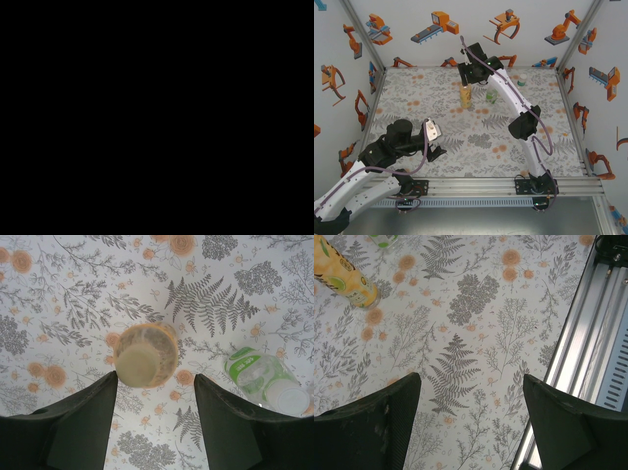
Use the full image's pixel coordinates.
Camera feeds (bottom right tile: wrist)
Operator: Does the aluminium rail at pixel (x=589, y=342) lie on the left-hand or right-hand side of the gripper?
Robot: Right.
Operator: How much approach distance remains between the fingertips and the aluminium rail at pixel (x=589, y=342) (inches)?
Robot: 6.4 inches.
